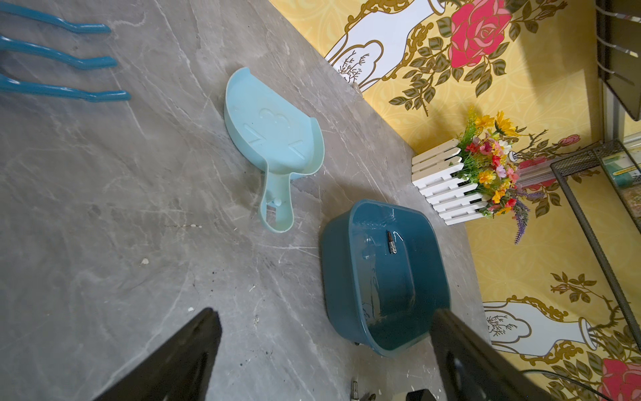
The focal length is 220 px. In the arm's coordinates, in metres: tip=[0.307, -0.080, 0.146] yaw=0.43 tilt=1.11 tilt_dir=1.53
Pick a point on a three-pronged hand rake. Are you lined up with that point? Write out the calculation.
Three-pronged hand rake: at (69, 62)
Where the gripper would land if lowered straight down: (207, 316)
Offset right in the picture ≈ -0.141 m
Offset up in the picture ≈ 0.168 m
Picture right, in the arm's axes = (cos(yaw), sin(yaw)) = (cos(0.43), sin(0.43)) = (0.909, 0.417)
Picture up, in the arm's axes = (-sin(yaw), cos(yaw)) = (-0.417, 0.909)
Move = offset right * picture right + offset up * picture up = -0.141 * (0.909, 0.417) + 0.168 * (-0.417, 0.909) = (-0.198, 0.094) m
Goal = tip + move = (0.307, -0.080) + (-0.198, 0.094) = (0.109, 0.014) m
Distance to move = sqrt((-0.198)^2 + 0.094^2) = 0.219 m
Lined up (within 0.02 m)? 0.219 >= 0.02, so no
